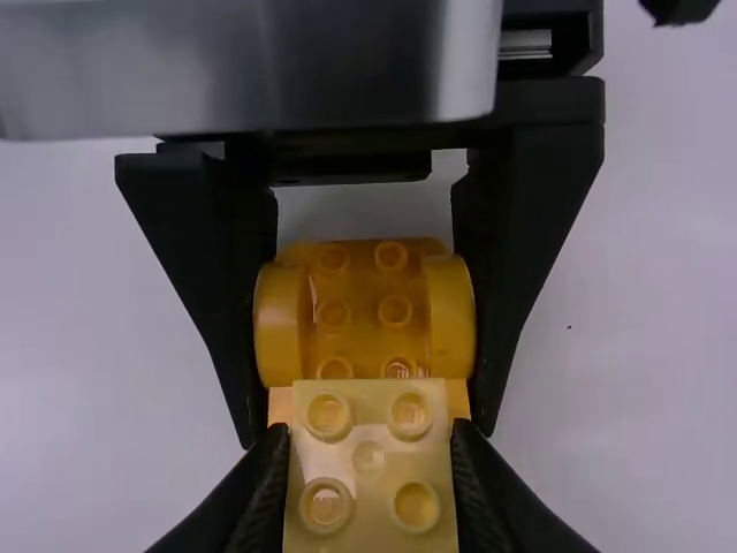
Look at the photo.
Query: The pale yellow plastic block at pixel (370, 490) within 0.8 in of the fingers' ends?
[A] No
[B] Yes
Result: B
